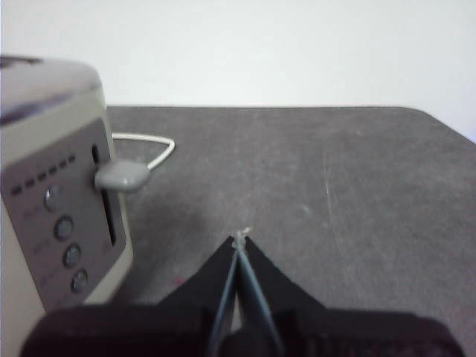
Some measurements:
Determine the left-right offset of the button @ (x=63, y=227) from the fingertips. Write numbers in words.
Answer:
ten centimetres left
How far does the TCP still need to travel forward to reach the level of the button @ (x=63, y=227)? Write numbers in words.
Answer:
five centimetres
